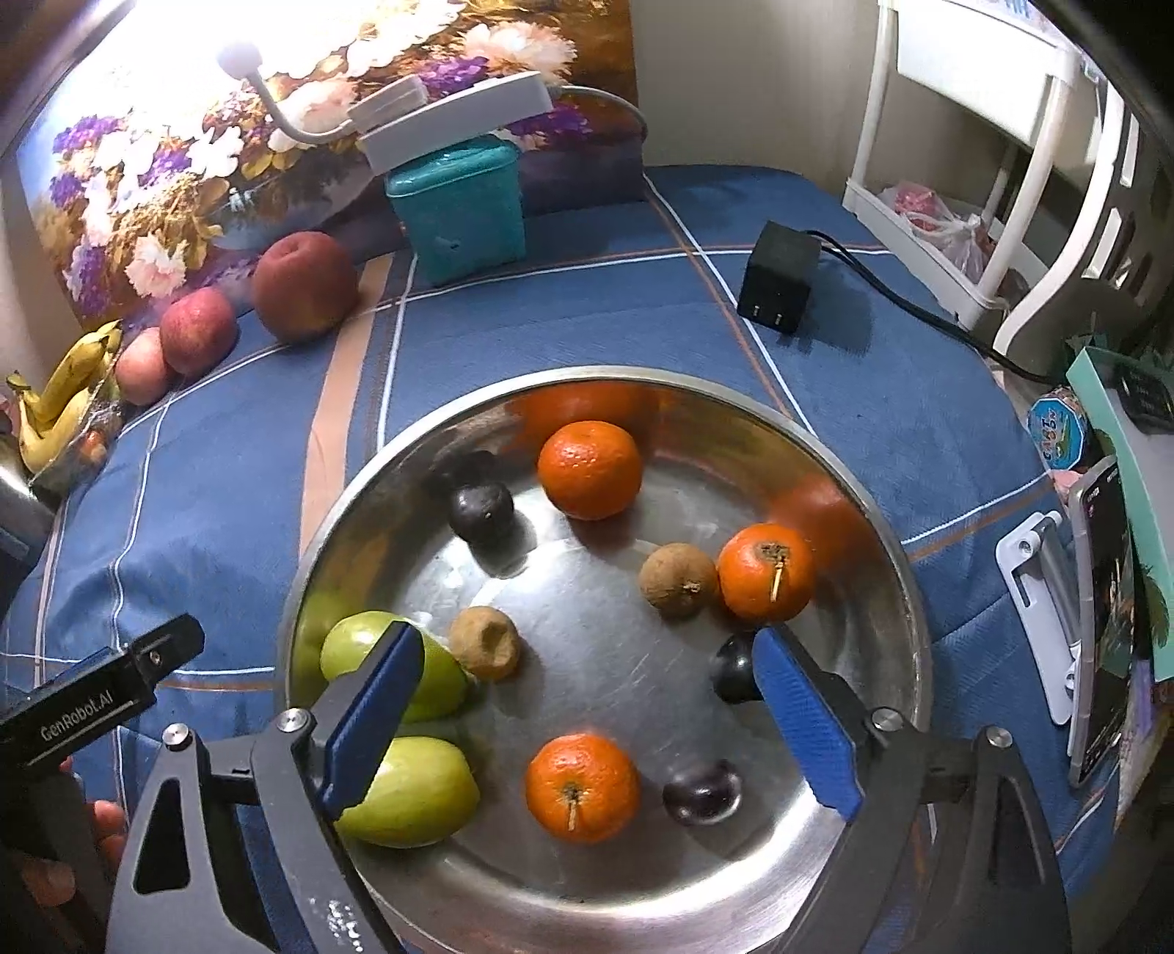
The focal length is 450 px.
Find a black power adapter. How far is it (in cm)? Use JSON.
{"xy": [776, 286], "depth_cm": 20.4}
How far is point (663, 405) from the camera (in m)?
0.176
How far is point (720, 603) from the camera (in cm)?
16.4
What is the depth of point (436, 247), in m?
0.241
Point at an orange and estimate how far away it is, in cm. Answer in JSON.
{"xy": [580, 780], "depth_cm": 11.5}
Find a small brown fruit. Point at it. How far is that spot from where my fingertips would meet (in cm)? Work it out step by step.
Where the fingertips would meet: at (588, 628), depth ~ 12.9 cm
Small brown fruit: at (679, 577), depth ~ 14.8 cm
Forward = object depth - fingertip depth = 14.8 - 12.9 = 1.9 cm
Right of the fingertips ~ 3.0 cm
Down from the fingertips ~ -1.2 cm
Straight-line distance = sqrt(forward**2 + right**2 + down**2) = sqrt(1.9**2 + 3.0**2 + (-1.2)**2) = 3.7 cm
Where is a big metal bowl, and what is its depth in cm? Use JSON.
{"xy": [727, 461], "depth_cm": 17.6}
